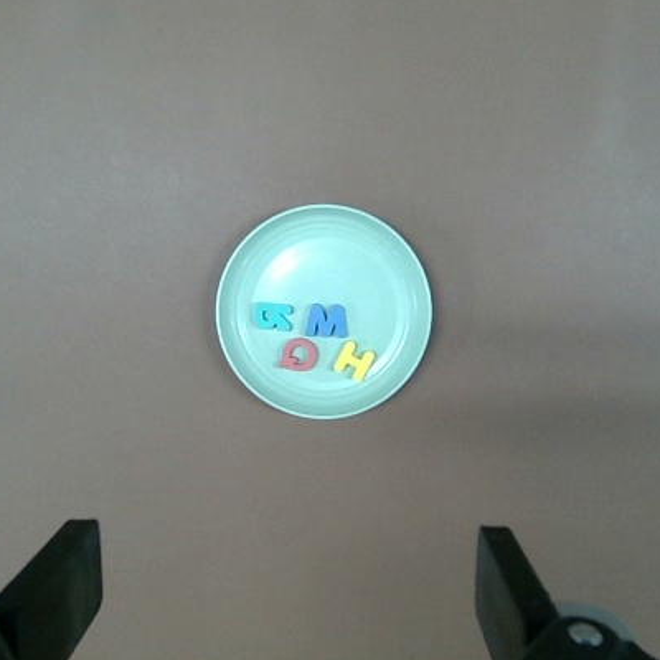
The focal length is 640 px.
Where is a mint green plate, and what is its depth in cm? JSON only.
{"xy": [322, 287], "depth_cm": 61.1}
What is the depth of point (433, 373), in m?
0.624
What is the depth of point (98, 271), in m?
0.614
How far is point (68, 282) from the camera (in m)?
0.615
